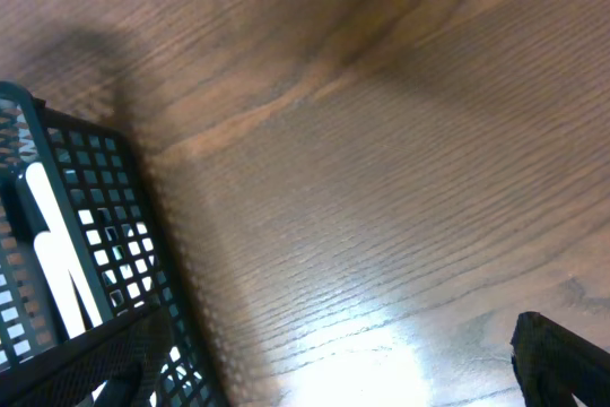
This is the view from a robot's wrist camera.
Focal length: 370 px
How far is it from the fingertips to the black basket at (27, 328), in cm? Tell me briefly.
Looks like 28.7 centimeters.
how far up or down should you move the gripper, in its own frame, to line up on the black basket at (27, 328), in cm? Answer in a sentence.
Shift 12.1 centimeters down.
